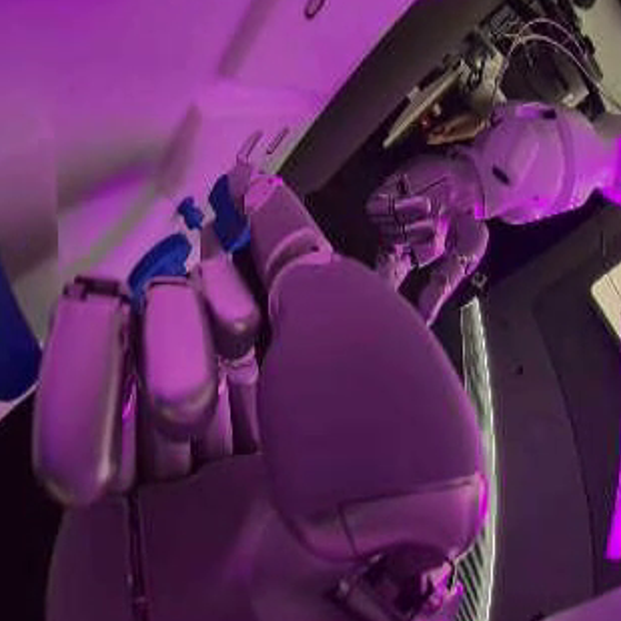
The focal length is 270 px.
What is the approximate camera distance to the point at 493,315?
2356mm

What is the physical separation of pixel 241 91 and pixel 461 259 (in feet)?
0.724

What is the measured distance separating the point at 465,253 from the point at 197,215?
0.774ft

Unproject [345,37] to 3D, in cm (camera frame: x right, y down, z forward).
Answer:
(2.6, -13.3, 13.2)

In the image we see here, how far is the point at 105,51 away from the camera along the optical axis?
0.151ft

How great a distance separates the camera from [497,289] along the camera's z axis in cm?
252.6

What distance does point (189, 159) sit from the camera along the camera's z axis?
0.387 ft

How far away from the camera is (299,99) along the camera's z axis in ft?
0.531

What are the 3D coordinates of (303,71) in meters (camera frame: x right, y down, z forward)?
(-0.001, -0.112, 0.134)

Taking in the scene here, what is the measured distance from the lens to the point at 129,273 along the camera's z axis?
173mm

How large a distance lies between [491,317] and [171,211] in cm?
290.1

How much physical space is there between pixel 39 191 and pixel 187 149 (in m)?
0.073

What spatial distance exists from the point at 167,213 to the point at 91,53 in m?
0.118

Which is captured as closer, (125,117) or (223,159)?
(125,117)

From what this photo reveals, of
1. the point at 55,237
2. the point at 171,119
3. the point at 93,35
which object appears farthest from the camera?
the point at 171,119

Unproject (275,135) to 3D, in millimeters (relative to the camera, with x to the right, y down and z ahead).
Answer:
(-23, -101, 177)

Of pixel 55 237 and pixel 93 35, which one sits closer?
pixel 93 35

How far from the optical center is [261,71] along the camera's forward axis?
0.106 metres

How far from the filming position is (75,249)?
0.315 ft

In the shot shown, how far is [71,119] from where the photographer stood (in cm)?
5.2

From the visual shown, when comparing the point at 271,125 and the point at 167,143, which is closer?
the point at 167,143

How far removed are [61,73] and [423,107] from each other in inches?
65.27

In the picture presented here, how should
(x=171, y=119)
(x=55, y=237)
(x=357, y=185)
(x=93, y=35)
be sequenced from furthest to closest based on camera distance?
(x=357, y=185)
(x=171, y=119)
(x=55, y=237)
(x=93, y=35)
